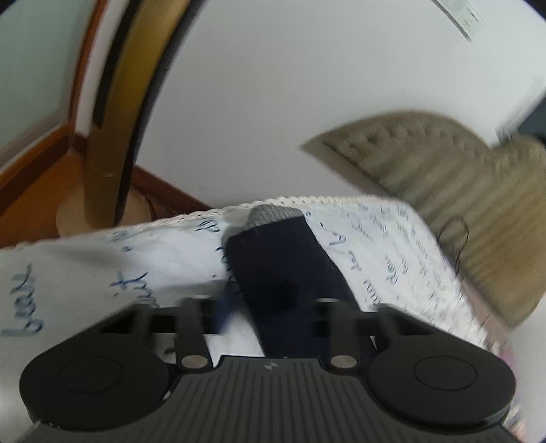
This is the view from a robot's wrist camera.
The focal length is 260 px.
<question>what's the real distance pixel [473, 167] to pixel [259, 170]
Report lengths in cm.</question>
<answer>approx. 58.5 cm</answer>
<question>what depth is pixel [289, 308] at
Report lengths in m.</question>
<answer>approx. 0.157 m</answer>
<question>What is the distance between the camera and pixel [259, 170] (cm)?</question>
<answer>approx. 64.7 cm</answer>
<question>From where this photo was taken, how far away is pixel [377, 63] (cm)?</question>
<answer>approx. 41.9 cm</answer>
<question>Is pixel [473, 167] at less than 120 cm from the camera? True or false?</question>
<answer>true</answer>
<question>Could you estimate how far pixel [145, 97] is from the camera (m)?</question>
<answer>approx. 0.376 m</answer>
